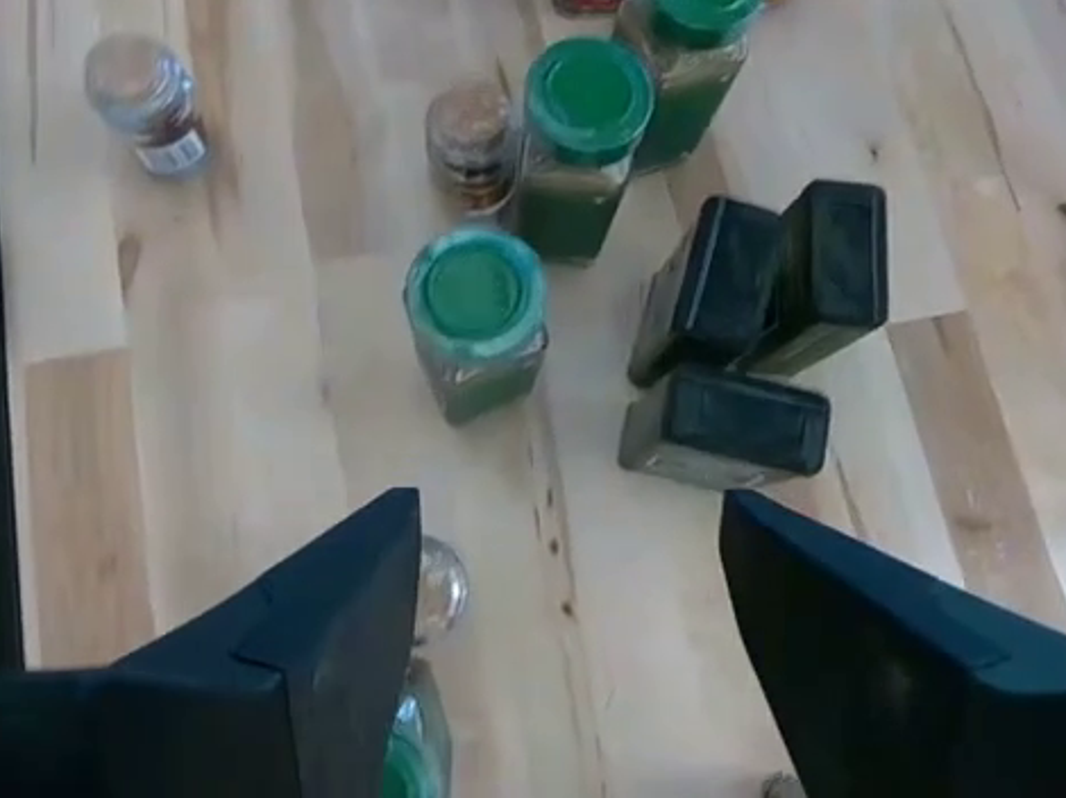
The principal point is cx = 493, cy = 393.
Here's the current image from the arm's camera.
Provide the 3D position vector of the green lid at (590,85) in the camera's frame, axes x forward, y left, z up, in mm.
(255, -29, 107)
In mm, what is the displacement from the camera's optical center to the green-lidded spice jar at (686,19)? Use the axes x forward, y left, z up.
(262, -64, 134)
